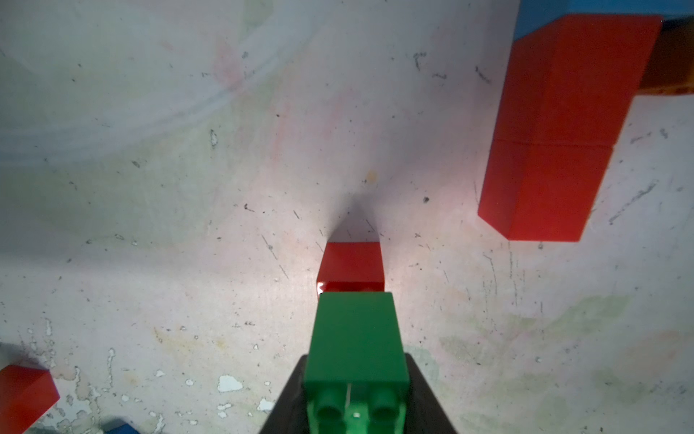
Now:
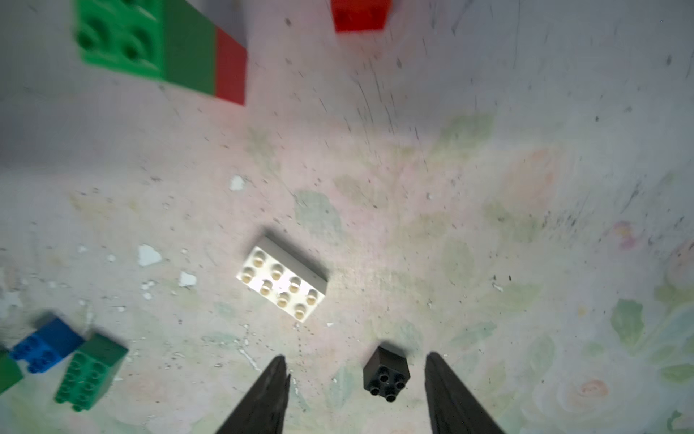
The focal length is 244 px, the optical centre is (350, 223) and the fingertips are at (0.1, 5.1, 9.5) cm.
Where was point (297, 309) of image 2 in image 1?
out of view
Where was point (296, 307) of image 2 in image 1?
out of view
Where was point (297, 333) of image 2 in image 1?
out of view
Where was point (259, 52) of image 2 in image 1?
[386, 225]
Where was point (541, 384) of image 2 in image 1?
out of view
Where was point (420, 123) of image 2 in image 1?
[548, 299]
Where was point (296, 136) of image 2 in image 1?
[410, 300]
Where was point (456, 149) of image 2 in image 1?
[580, 323]
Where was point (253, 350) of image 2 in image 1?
out of view
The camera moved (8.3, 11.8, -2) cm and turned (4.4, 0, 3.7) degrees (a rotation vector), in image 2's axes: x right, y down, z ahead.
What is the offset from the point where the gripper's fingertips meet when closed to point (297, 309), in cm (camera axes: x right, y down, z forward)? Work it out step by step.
In image 1: out of view, so can't triangulate
Depth ≈ 19.8 cm
Right of the camera ≈ -4.3 cm
Down from the camera ≈ 6.4 cm
From the fingertips = (right, down, depth) − fingertips = (-4.3, 6.4, 19.8) − (0.1, 5.1, 9.5) = (-4.4, 1.3, 10.3) cm
Between the fingers? no
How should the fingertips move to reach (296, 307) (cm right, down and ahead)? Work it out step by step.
In image 1: out of view, so can't triangulate
Depth ≈ 19.8 cm
Right of the camera ≈ -4.3 cm
Down from the camera ≈ 6.3 cm
From the fingertips = (right, down, depth) − fingertips = (-4.3, 6.3, 19.8) − (0.1, 5.1, 9.5) = (-4.4, 1.2, 10.3) cm
Between the fingers? no
